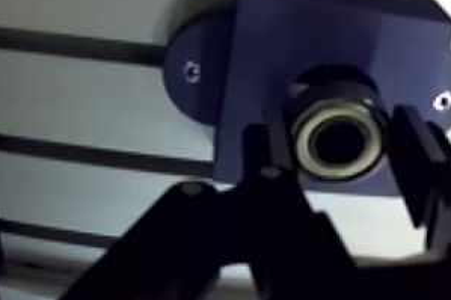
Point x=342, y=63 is 0.024 meters above the table.
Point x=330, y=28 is 0.023 meters above the table.
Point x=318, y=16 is 0.023 meters above the table.
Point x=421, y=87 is 0.025 meters above the table.
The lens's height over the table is 0.197 meters.
